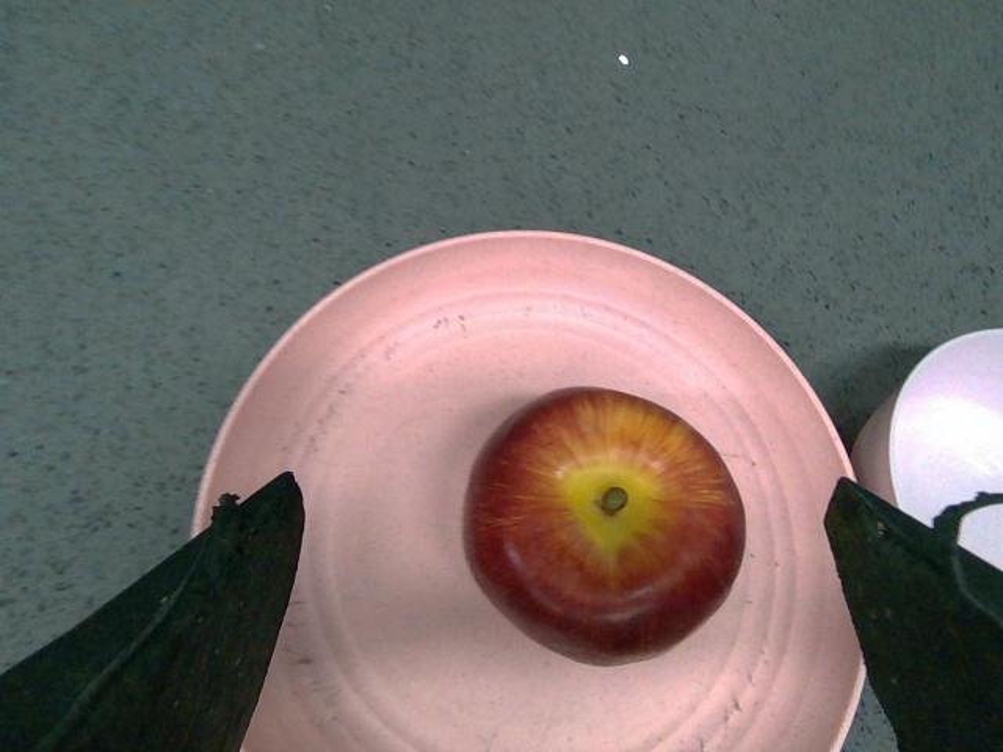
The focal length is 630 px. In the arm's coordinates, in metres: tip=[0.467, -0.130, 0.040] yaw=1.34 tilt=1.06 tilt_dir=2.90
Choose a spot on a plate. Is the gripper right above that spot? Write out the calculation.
Plate: at (378, 398)
Where the gripper would land: (525, 593)
Offset right in the image ≈ -0.052 m
Offset up in the image ≈ 0.080 m
Image right, in the arm's axes = (cos(yaw), sin(yaw)) = (cos(1.34), sin(1.34)) = (0.229, 0.973)
Image up, in the arm's axes = (-sin(yaw), cos(yaw)) = (-0.973, 0.229)
Move = offset right × image right + offset up × image up = -0.052 × (0.229, 0.973) + 0.080 × (-0.973, 0.229) = (-0.090, -0.032) m
Target = tip + move = (0.467, -0.130) + (-0.090, -0.032) = (0.377, -0.162) m
Length of the move = √((-0.090)² + (-0.032)²) = 0.096 m
Lined up (within 0.02 m)? 0.096 ≥ 0.02, so no
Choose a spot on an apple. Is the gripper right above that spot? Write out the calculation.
Apple: at (604, 513)
Where the gripper would land: (525, 593)
Offset right in the image ≈ 0.020 m
Offset up in the image ≈ 0.019 m
Image right, in the arm's axes = (cos(yaw), sin(yaw)) = (cos(1.34), sin(1.34)) = (0.229, 0.973)
Image up, in the arm's axes = (-sin(yaw), cos(yaw)) = (-0.973, 0.229)
Move = offset right × image right + offset up × image up = 0.020 × (0.229, 0.973) + 0.019 × (-0.973, 0.229) = (-0.014, 0.024) m
Target = tip + move = (0.467, -0.130) + (-0.014, 0.024) = (0.453, -0.106) m
Length of the move = √((-0.014)² + 0.024²) = 0.028 m
Lined up (within 0.02 m)? 0.028 ≥ 0.02, so no
